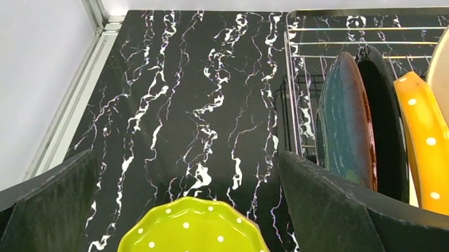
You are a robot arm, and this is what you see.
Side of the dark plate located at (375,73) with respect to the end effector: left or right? Right
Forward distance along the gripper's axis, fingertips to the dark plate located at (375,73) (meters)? About 0.135 meters
